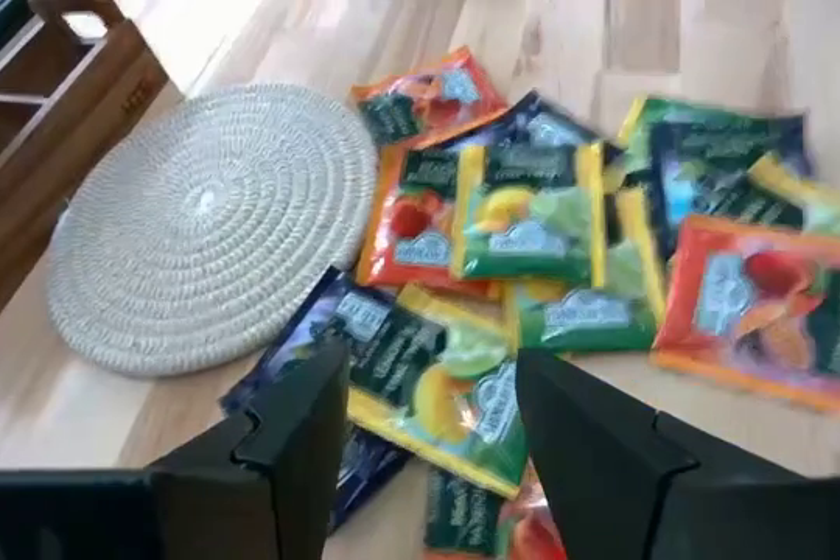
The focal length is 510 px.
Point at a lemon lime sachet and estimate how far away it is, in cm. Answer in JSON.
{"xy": [434, 388], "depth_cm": 20.1}
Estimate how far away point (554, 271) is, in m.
0.212
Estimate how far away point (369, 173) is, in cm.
27.2
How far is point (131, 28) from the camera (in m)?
0.329
